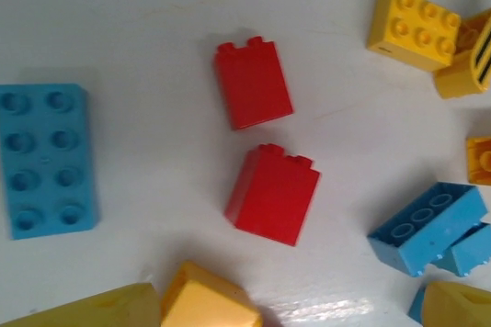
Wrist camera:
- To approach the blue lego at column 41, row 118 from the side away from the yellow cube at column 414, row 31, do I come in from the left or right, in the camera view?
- Left
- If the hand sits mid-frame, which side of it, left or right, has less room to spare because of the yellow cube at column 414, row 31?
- Right
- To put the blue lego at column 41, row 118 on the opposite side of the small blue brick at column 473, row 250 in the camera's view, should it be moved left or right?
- Right
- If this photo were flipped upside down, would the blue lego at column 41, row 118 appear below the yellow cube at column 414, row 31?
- No
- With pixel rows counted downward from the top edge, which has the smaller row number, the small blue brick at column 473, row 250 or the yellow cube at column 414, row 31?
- The yellow cube
